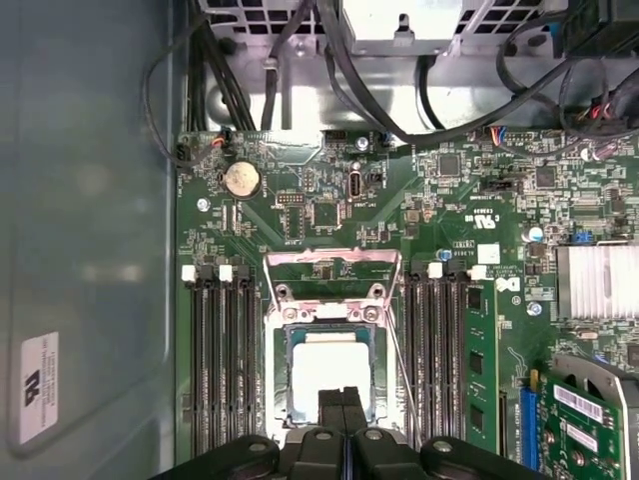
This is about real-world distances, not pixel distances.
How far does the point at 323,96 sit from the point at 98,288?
17.3 cm

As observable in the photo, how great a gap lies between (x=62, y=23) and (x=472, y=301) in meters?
0.22

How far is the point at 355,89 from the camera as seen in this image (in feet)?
0.60

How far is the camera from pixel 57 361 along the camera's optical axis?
130 millimetres

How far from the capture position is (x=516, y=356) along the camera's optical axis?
0.23 m

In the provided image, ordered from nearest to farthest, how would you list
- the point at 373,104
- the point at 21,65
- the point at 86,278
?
1. the point at 21,65
2. the point at 86,278
3. the point at 373,104

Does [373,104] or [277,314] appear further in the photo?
[277,314]

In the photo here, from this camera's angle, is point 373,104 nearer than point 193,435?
Yes

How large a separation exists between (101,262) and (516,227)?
22.0cm

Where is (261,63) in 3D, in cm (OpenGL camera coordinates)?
(-3.6, 11.7, -25.5)

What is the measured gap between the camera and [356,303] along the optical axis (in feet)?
0.75

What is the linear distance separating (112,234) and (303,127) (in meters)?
0.13

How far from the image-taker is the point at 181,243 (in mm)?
234

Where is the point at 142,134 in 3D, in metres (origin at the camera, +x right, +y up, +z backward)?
(-0.087, 0.055, -0.196)

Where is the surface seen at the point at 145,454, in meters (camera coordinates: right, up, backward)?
(-0.087, -0.107, -0.199)

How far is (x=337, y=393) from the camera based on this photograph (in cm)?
14.9

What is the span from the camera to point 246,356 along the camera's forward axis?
227 millimetres

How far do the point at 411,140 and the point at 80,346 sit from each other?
0.19m

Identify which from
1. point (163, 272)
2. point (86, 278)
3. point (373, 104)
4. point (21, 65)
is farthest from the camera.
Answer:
point (163, 272)

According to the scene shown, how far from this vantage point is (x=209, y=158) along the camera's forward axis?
9.30 inches

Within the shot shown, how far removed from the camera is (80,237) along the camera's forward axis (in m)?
0.14

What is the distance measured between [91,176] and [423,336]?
0.18 metres
